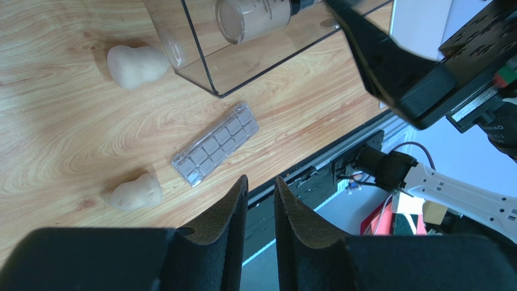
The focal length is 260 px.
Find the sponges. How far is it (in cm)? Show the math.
Location: (135, 64)
Edge pixels: (108, 67), (168, 67)
Span in pixels = 168 − 108 = 60 px
Physical span ≈ 5.4 cm
Depth = focal length × physical span ÷ span in pixels = 260 × 5.4 ÷ 60 = 23.4 cm
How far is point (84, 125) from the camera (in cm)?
26.0
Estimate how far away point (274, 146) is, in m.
0.450
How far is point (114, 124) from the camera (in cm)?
27.7
